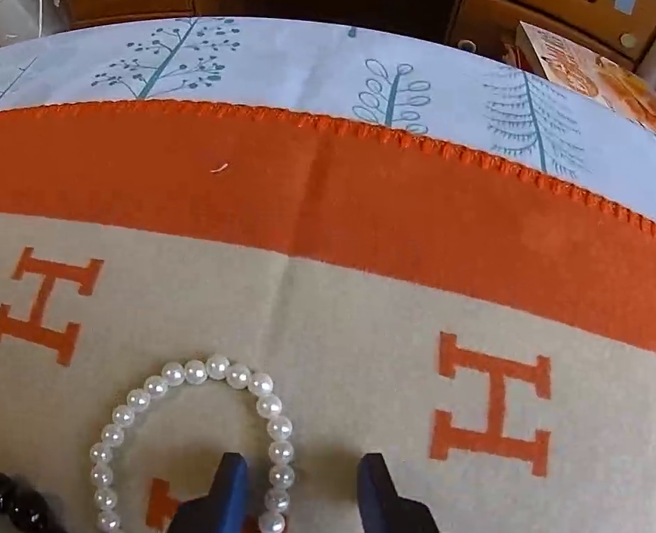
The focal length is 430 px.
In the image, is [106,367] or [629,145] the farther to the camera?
[629,145]

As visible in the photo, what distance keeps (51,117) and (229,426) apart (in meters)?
0.20

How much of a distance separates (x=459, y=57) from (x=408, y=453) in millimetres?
229

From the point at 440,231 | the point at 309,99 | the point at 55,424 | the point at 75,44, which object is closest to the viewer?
the point at 55,424

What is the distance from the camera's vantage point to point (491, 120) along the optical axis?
20.3 cm

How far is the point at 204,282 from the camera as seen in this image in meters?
0.14

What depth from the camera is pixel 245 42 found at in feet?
0.74

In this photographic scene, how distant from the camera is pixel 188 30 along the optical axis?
236mm

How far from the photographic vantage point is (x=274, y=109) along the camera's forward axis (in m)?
0.19

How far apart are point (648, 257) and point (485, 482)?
0.15 metres

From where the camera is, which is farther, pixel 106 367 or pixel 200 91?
pixel 200 91

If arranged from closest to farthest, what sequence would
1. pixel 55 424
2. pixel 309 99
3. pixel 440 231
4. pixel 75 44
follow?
1. pixel 55 424
2. pixel 440 231
3. pixel 309 99
4. pixel 75 44

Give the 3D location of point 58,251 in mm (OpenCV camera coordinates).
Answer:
(-109, -11, 150)

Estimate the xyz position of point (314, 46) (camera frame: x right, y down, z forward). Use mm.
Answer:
(-6, -130, 226)

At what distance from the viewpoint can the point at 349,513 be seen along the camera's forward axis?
0.363 ft

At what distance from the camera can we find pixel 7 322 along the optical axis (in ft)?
0.44

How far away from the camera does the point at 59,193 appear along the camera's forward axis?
0.541ft

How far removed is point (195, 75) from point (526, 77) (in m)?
0.20

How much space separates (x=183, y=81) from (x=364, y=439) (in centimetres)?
19.6

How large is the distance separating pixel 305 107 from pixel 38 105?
16.1cm

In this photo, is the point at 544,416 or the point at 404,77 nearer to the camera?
the point at 544,416

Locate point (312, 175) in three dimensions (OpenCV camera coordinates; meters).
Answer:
(-0.006, -0.038, 0.172)

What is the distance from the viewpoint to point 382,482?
0.09m
